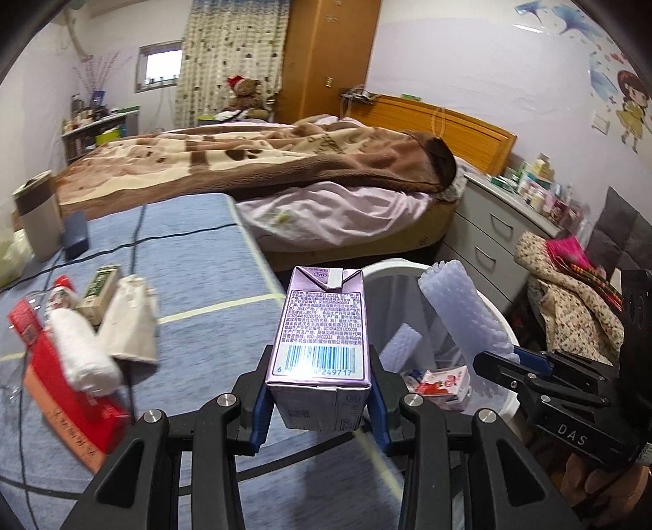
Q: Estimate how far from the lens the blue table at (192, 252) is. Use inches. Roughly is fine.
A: 11 inches
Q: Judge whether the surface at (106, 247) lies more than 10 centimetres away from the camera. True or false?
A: true
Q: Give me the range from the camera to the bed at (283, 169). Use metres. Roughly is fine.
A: 0.60 metres
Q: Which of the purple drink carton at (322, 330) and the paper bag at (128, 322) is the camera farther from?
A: the paper bag
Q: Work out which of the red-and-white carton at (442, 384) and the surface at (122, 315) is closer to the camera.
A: the surface at (122, 315)
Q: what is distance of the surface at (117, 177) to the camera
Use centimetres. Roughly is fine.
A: 61 centimetres
